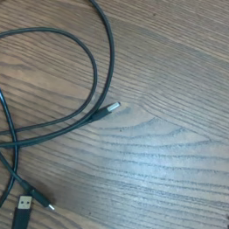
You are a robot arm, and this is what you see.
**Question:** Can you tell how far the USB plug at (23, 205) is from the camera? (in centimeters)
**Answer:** 25.9 cm

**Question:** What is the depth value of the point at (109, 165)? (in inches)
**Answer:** 11.5 in

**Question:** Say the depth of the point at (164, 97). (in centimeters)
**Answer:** 31.4 cm

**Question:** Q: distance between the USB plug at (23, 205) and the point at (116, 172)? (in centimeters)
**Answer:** 9.6 cm

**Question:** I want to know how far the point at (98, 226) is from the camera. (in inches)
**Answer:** 10.9 in

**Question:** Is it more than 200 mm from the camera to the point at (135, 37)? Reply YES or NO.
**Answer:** YES

